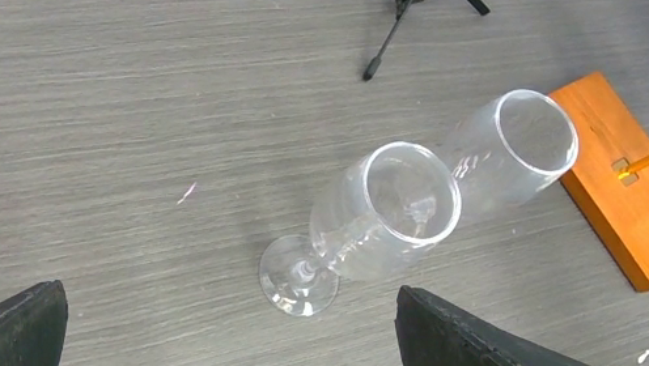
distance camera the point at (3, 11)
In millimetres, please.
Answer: Approximately 455 millimetres.
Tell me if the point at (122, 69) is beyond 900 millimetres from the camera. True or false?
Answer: False.
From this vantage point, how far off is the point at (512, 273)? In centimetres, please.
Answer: It's about 54.0 centimetres away.
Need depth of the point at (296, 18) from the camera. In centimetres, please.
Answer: About 56.9 centimetres.
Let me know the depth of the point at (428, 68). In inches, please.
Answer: Approximately 23.8 inches.
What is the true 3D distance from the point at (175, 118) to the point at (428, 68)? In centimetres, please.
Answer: ~27.1 centimetres
